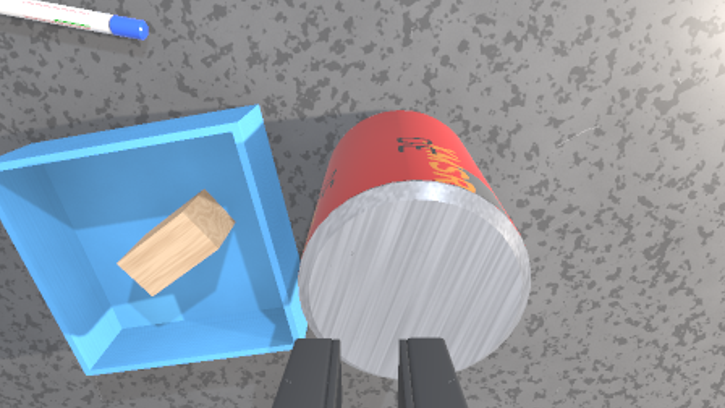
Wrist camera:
### Along the approach axis, how far is the can located at (410, 248) ahead of the jaws?
A. 2.9 cm
B. 1.6 cm
C. 0.9 cm
D. 0.5 cm
A. 2.9 cm

### Does the direction the gripper faces take it within 4.9 cm of the block located at (178, 243)?
A. Yes
B. No
B. No

### how far is the can located at (410, 248) off the gripper centerline, left or right?
right by 1.2 cm

### Check whether the tray located at (128, 201) sits less than 25 cm away from the jaw tips.
A. Yes
B. No
A. Yes

### How far is the pen located at (49, 12) from the end effector fingertips?
A. 41.0 cm
B. 20.9 cm
B. 20.9 cm

